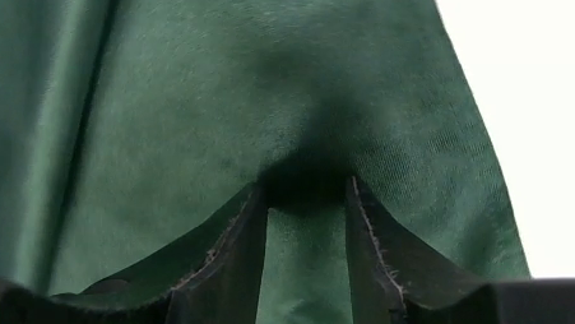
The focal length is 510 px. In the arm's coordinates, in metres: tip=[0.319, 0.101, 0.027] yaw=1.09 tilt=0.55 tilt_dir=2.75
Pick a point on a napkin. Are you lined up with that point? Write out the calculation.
Napkin: at (168, 10)
Going straight down, the gripper lands at: (305, 193)
Gap right in the picture: about -0.034 m
Gap up in the picture: about 0.054 m
Picture right, in the arm's axes = (cos(yaw), sin(yaw)) = (cos(1.09), sin(1.09)) = (0.462, 0.887)
Picture up, in the arm's axes = (-sin(yaw), cos(yaw)) = (-0.887, 0.462)
Move = gap right * picture right + gap up * picture up = -0.034 * (0.462, 0.887) + 0.054 * (-0.887, 0.462) = (-0.064, -0.005) m
New position = tip + move = (0.319, 0.101) + (-0.064, -0.005) = (0.255, 0.096) m
Length of the move = sqrt((-0.064)^2 + (-0.005)^2) = 0.064 m
Lined up (within 0.02 m)? 0.064 >= 0.02, so no
